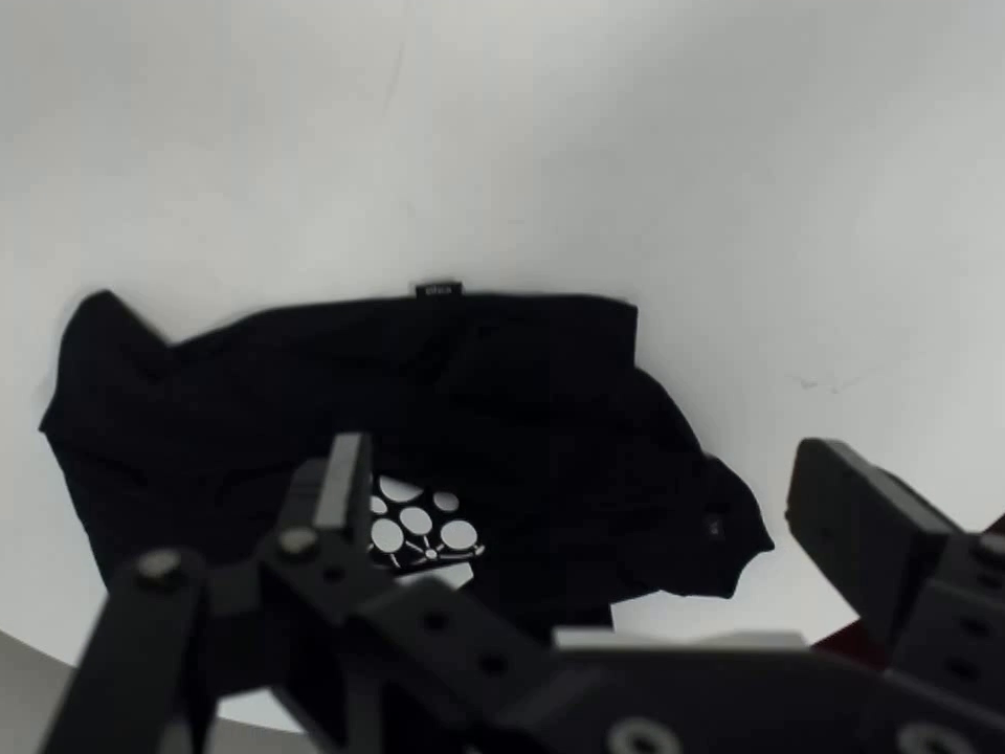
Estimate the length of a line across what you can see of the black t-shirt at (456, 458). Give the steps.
True size ≈ 39.2 cm
Opposite edges: (55, 455), (718, 461)
Size in the image = sqrt((718 - 55)^2 + (461 - 455)^2) = 663 px
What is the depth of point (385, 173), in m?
0.405
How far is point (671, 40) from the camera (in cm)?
35.8
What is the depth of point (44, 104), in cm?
42.2
